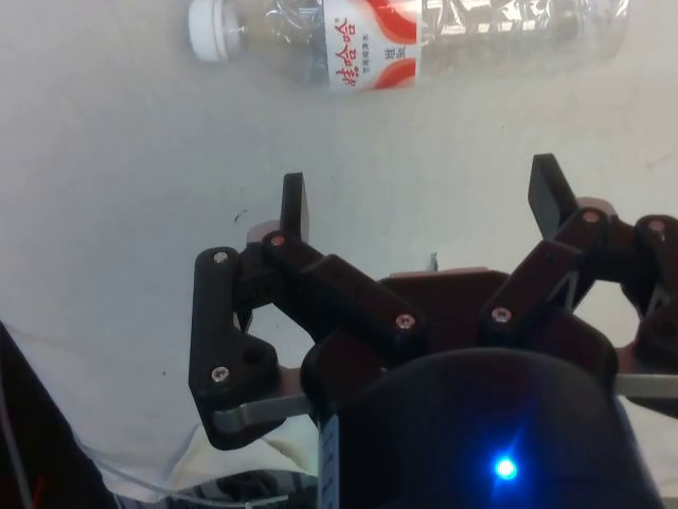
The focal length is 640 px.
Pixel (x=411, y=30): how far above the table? It's 2.4 in up.
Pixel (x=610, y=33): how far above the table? Its height is 1.8 in.
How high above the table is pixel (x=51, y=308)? It's 0.0 in up.
